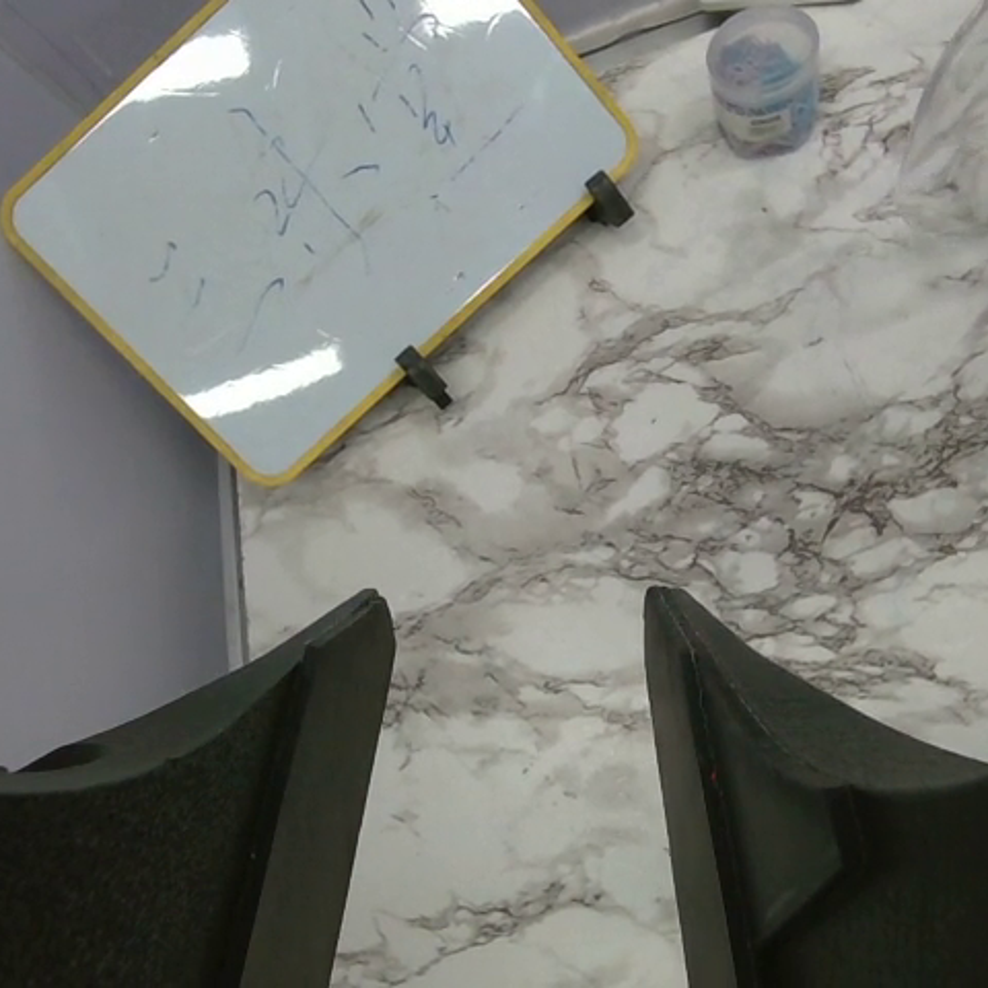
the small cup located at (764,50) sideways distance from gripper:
124 millimetres to the right
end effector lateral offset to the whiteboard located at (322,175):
119 millimetres to the left
